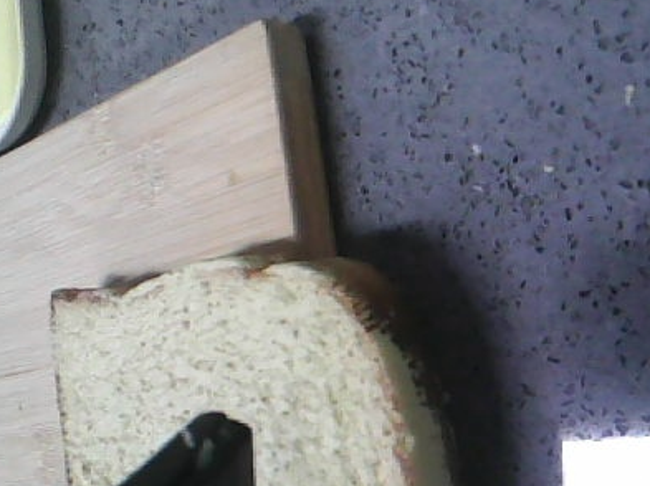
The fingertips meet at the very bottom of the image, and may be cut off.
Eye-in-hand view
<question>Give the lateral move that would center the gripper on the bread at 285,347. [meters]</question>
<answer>Left by 0.04 m</answer>
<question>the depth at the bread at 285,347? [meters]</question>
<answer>0.20 m</answer>
